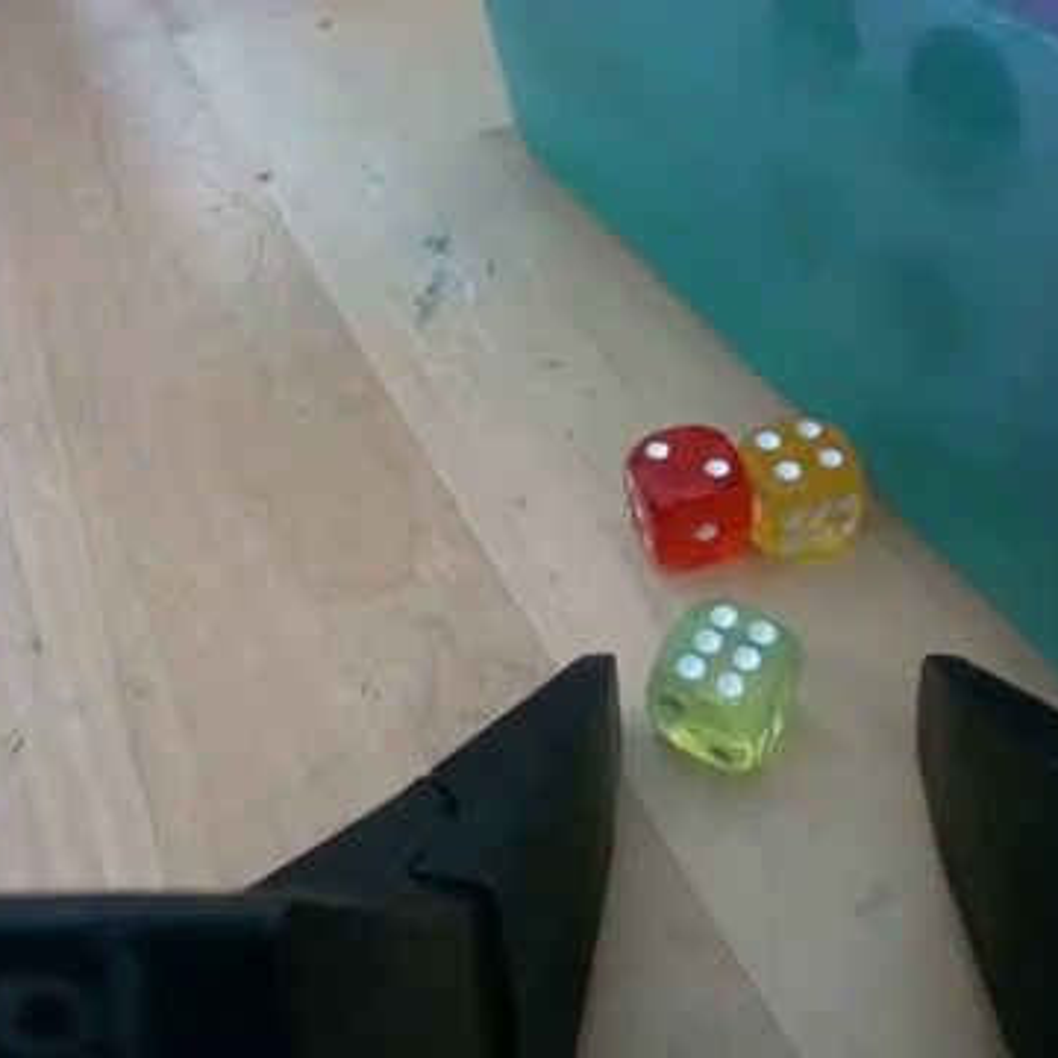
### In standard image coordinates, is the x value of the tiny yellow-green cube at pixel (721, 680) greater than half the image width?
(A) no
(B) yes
(B) yes

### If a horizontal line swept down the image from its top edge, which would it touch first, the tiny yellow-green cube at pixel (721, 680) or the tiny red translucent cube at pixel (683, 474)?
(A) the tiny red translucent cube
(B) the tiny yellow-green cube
(A) the tiny red translucent cube

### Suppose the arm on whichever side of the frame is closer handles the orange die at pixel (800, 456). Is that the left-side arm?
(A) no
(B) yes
(A) no

